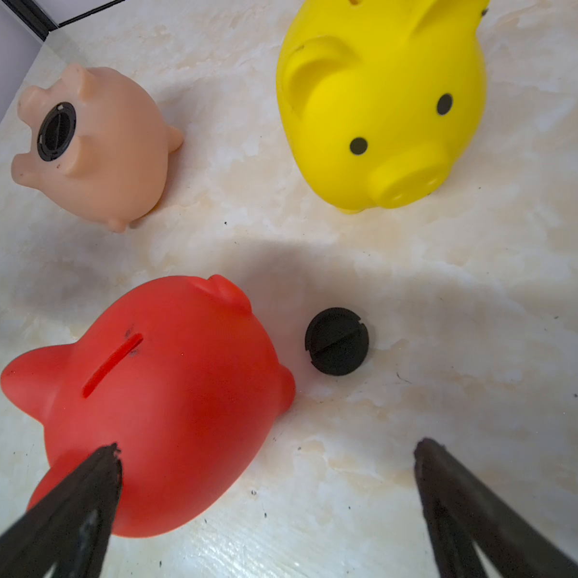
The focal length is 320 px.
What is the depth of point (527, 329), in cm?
16.1
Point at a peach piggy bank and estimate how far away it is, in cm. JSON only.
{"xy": [102, 139], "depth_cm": 23.4}
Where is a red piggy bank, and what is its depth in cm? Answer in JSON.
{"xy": [173, 382], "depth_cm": 11.9}
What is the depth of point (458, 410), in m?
0.162
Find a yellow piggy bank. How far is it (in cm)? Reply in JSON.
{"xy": [382, 75], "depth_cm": 13.5}
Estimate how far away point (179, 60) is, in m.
0.385
